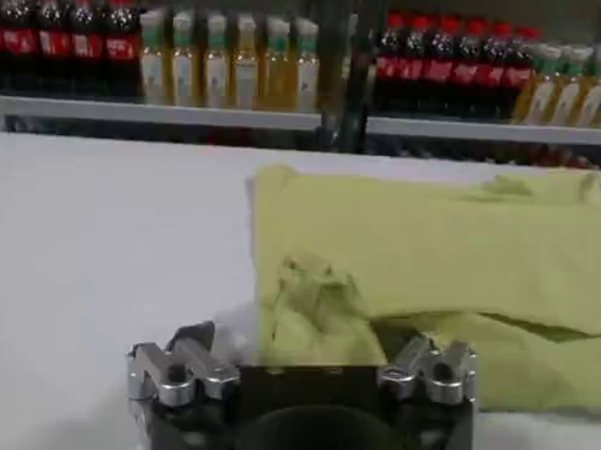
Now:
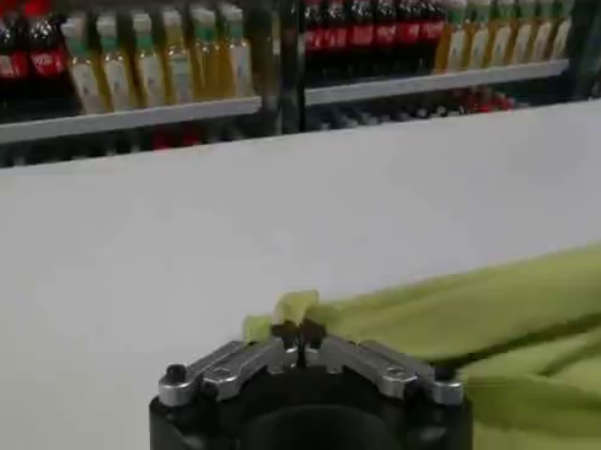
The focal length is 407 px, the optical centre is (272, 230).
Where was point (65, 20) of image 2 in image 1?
[146, 11]
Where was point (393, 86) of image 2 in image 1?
[463, 129]
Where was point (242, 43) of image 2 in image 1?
[312, 59]
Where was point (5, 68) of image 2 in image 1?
[81, 47]
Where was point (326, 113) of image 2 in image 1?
[386, 144]
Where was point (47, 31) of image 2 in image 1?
[126, 19]
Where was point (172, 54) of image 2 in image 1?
[241, 59]
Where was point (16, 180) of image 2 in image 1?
[51, 148]
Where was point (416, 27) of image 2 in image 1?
[498, 71]
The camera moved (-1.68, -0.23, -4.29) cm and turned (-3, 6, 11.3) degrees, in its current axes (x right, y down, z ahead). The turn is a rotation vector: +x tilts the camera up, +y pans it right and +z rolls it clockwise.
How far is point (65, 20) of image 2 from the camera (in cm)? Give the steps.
Same point in image 1: (146, 11)
Lens distortion: small
With the camera's turn undone = (146, 11) rotated by (3, -6, -11.3) degrees = (47, 8)
Disparity in x = 47 - 65 = -18 px
Pixels from centre = 47 - 272 = -225 px
Depth = (focal length * move right - pixels from centre * move ahead) / disparity = (407 * (-1.68) - (-225) * (-4.29)) / (-18) = (-683.76 - 965.25) / (-18) = -1649.01 / (-18) = 91.6 cm
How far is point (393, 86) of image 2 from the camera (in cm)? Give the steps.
Same point in image 1: (463, 129)
Lens distortion: small
With the camera's turn undone = (463, 129) rotated by (3, -6, -11.3) degrees = (392, 80)
Disparity in y = 80 - 86 = -6 px, too small to triangulate
Estimated depth ~ 111.6 cm
